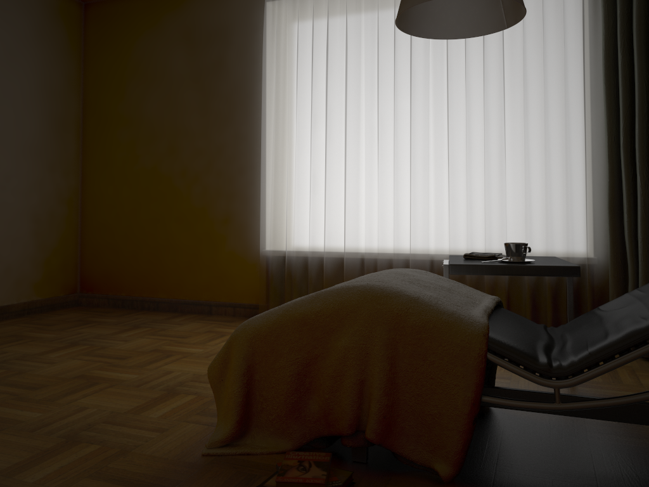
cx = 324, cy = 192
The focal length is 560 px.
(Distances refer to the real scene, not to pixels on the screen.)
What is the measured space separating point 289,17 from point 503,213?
1910mm

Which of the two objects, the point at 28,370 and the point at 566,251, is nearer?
the point at 28,370

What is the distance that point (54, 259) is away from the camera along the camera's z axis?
4.30 metres

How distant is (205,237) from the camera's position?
410 centimetres

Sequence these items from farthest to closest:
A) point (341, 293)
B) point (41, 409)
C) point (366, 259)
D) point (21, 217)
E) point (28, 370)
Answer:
1. point (21, 217)
2. point (366, 259)
3. point (28, 370)
4. point (41, 409)
5. point (341, 293)

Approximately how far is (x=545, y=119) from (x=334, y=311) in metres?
2.10

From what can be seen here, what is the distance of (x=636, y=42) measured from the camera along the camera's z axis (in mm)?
2824

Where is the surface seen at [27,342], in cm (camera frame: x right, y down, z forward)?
(-169, 85, 319)

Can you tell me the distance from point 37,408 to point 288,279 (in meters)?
1.87

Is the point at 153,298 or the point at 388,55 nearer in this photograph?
the point at 388,55

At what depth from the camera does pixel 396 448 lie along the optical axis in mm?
1559

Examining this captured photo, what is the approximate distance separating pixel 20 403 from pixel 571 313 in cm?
227

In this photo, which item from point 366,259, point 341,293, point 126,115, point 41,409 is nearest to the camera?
point 341,293

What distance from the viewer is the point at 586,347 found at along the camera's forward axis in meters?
1.51

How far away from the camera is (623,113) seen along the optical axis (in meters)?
2.89

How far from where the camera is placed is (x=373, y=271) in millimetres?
3557

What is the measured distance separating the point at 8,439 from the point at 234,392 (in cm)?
76

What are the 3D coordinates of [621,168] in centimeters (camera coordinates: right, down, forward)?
(157, -13, 297)

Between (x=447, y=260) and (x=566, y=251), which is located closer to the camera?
(x=447, y=260)

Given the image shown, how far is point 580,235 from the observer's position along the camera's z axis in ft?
10.3

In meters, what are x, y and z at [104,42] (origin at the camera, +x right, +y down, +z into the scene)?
(-1.77, -1.22, 4.51)

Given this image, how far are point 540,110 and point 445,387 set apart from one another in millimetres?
2185

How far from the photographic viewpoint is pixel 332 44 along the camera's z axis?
3.71 m
